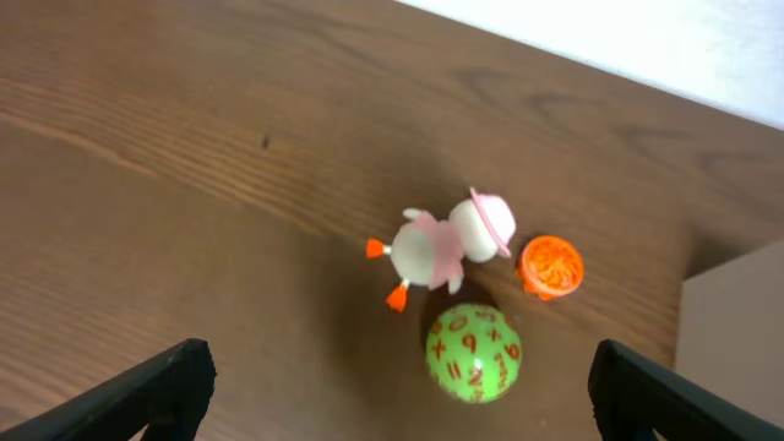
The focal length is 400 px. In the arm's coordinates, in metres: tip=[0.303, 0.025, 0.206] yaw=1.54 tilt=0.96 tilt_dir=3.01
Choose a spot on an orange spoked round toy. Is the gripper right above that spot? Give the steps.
Orange spoked round toy: at (551, 271)
Going straight down, the gripper lands at: (348, 411)
Gap right in the picture ≈ 0.161 m
Gap up in the picture ≈ 0.107 m
Picture right, in the arm's axes = (cos(yaw), sin(yaw)) = (cos(1.54), sin(1.54)) = (0.031, 1.000)
Picture up, in the arm's axes = (-sin(yaw), cos(yaw)) = (-1.000, 0.031)
Move = gap right × picture right + gap up × picture up = 0.161 × (0.031, 1.000) + 0.107 × (-1.000, 0.031) = (-0.102, 0.164) m
New position = tip + move = (0.303, 0.025) + (-0.102, 0.164) = (0.201, 0.189) m
Distance to move = √((-0.102)² + 0.164²) = 0.193 m
Lined up (within 0.02 m)? 0.193 ≥ 0.02, so no
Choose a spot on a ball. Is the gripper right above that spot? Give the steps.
Ball: at (474, 349)
Going straight down, the gripper lands at: (348, 411)
Gap right in the picture ≈ 0.075 m
Gap up in the picture ≈ 0.033 m
Picture right, in the arm's axes = (cos(yaw), sin(yaw)) = (cos(1.54), sin(1.54)) = (0.031, 1.000)
Picture up, in the arm's axes = (-sin(yaw), cos(yaw)) = (-1.000, 0.031)
Move = gap right × picture right + gap up × picture up = 0.075 × (0.031, 1.000) + 0.033 × (-1.000, 0.031) = (-0.031, 0.076) m
New position = tip + move = (0.303, 0.025) + (-0.031, 0.076) = (0.272, 0.101) m
Distance to move = √((-0.031)² + 0.076²) = 0.082 m
Lined up (within 0.02 m)? 0.082 ≥ 0.02, so no
